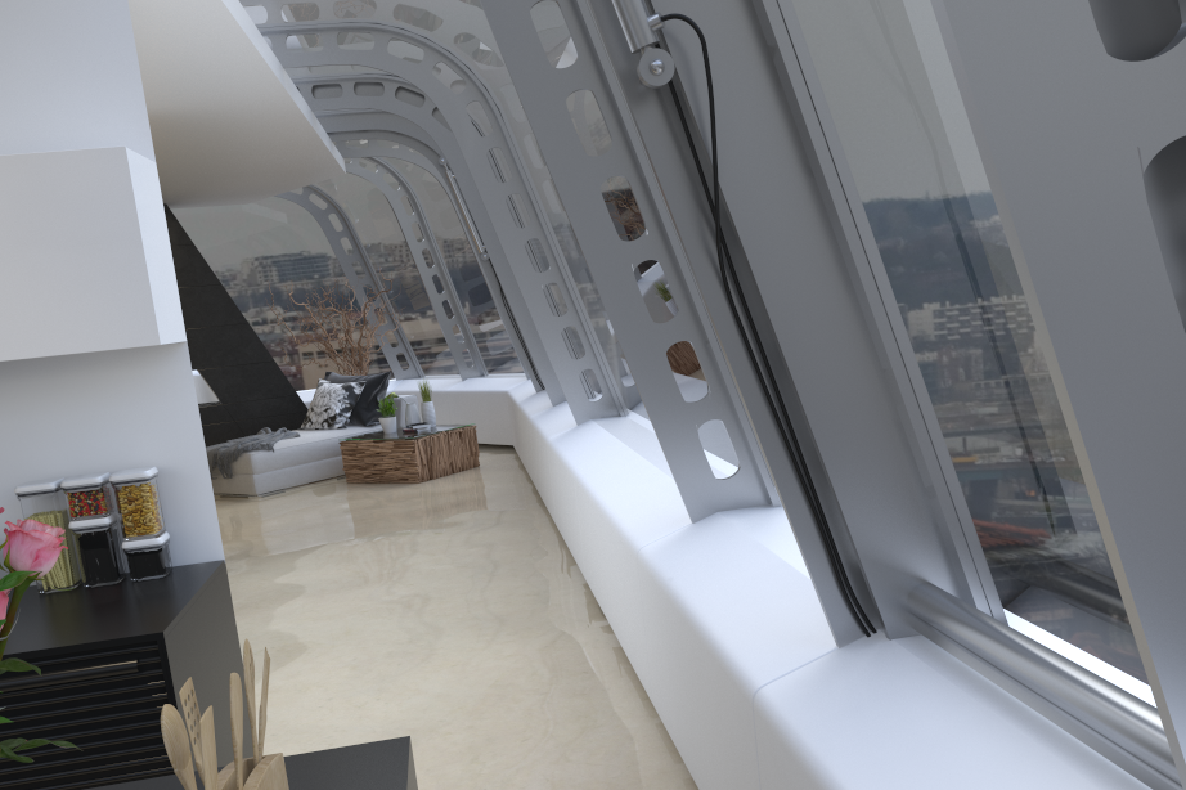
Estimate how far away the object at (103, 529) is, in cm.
330.3
